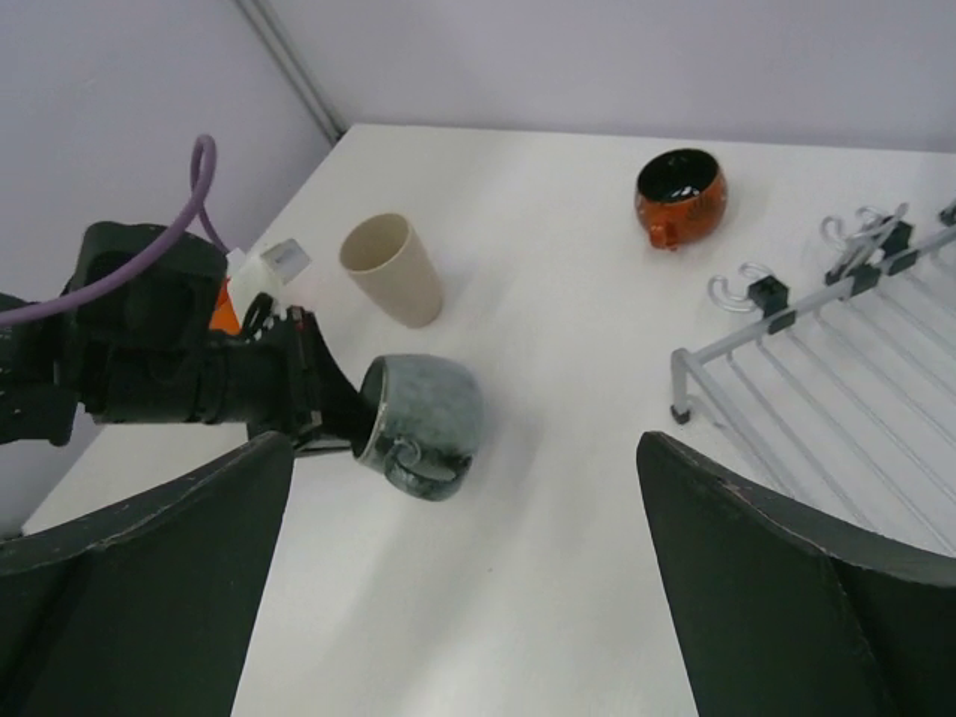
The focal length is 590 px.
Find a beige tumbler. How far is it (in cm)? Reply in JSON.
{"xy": [407, 299], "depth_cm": 57.4}
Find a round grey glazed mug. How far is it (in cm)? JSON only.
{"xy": [423, 444], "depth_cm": 40.9}
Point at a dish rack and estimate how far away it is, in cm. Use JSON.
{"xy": [831, 392], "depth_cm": 42.9}
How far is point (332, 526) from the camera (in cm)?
52.1
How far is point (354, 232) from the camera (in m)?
0.575
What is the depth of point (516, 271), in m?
0.612
